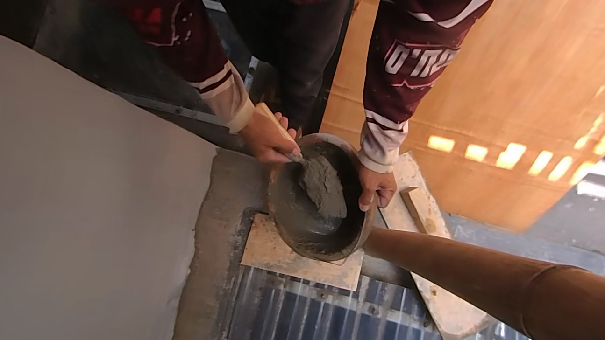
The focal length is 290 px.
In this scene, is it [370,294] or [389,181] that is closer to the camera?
[389,181]

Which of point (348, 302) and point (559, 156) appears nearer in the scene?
point (348, 302)

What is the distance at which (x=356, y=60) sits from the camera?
0.923 metres

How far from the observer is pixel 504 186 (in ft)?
3.655

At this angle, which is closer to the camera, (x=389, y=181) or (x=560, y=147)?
(x=389, y=181)

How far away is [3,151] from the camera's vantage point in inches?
12.23

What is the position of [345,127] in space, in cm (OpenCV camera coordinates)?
(15.9, -15.8, 106.4)

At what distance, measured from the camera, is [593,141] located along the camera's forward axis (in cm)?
96.4

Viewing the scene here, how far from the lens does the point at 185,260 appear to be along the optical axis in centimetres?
71.7

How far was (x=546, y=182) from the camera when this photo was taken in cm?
107.8

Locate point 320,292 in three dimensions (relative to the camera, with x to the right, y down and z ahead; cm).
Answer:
(5.1, 35.3, 82.2)

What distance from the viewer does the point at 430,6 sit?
33.9 centimetres

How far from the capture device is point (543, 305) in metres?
0.242

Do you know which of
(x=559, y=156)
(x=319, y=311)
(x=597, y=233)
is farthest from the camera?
(x=597, y=233)

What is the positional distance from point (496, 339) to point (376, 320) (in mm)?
331

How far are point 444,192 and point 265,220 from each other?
71.2cm

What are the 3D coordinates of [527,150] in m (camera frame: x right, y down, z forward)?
(0.787, -0.066, 1.015)

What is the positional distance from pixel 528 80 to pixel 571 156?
0.386 m

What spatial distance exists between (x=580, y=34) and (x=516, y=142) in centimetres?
35.4

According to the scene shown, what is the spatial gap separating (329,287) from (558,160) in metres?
0.924

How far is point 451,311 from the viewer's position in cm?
74.7

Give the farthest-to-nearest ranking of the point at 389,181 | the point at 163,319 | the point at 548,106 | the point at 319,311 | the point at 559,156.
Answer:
the point at 559,156 > the point at 548,106 > the point at 319,311 > the point at 163,319 > the point at 389,181

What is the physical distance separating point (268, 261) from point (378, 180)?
1.430 feet
